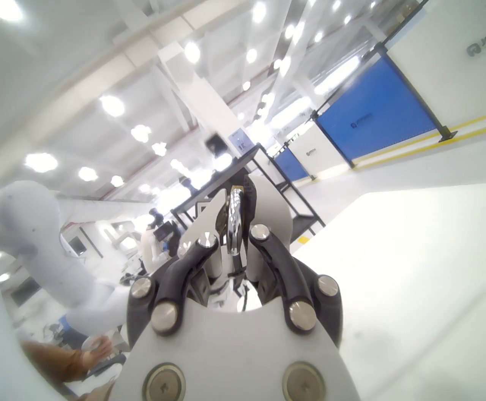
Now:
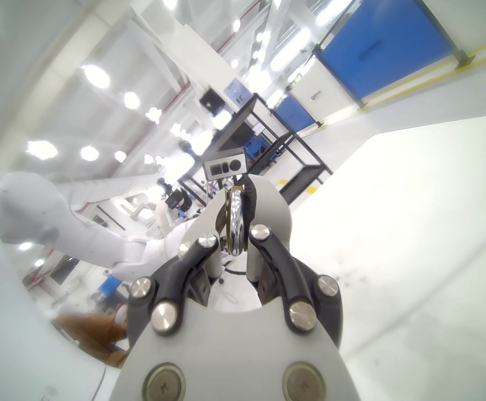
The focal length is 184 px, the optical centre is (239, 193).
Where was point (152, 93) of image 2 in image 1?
[162, 129]
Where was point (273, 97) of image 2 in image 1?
[272, 149]
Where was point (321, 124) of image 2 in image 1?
[314, 178]
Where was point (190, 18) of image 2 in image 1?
[207, 74]
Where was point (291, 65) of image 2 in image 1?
[289, 125]
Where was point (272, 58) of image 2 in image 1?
[274, 116]
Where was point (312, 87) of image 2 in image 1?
[308, 145]
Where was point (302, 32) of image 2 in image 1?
[302, 99]
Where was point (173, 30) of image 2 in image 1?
[191, 81]
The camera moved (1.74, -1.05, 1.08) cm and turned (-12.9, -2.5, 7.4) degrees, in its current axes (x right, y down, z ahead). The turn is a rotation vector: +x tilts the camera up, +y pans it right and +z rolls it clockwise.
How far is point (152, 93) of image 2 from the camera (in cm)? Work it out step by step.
Same point in image 1: (162, 129)
Lens distortion: small
With the camera's turn undone = (162, 129) rotated by (12.9, 2.5, -7.4) degrees = (153, 91)
Disparity in y = 91 - 93 = -2 px, too small to triangulate
Depth by eye: about 361.1 cm
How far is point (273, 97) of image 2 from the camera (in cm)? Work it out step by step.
Same point in image 1: (272, 149)
Lens distortion: small
With the camera's turn undone = (272, 149) rotated by (12.9, 2.5, -7.4) degrees = (274, 96)
Disparity in x = 274 - 273 = 1 px, too small to triangulate
Depth by eye: about 505.0 cm
